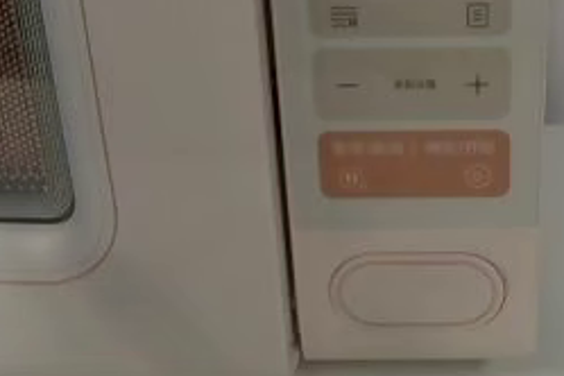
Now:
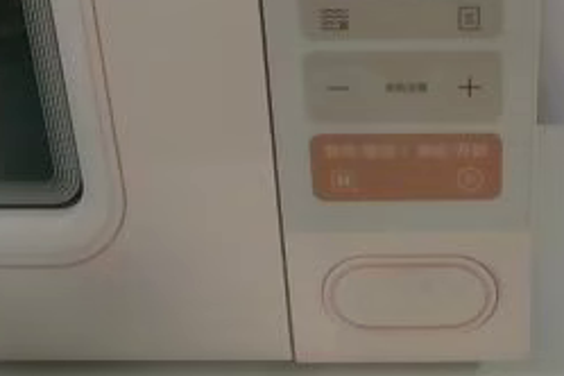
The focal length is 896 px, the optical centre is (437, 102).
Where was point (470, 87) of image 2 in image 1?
[478, 84]
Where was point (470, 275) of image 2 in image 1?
[477, 272]
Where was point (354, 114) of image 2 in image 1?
[362, 111]
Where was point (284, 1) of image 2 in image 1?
out of view
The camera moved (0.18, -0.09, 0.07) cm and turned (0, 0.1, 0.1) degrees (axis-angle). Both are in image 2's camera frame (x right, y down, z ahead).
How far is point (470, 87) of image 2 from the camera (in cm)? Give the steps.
In image 1: (478, 84)
Lens distortion: small
Without the rotation = (478, 84) rotated by (0, -0.1, -0.1) degrees = (476, 84)
Disparity in x = 476 − 470 = 6 px, too small to triangulate
Depth ≈ 26.2 cm
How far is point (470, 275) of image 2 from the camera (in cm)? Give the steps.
In image 1: (477, 272)
Lens distortion: small
Without the rotation = (477, 272) rotated by (0, -0.1, -0.1) degrees = (476, 272)
Disparity in x = 476 − 470 = 6 px, too small to triangulate
Depth ≈ 28.7 cm
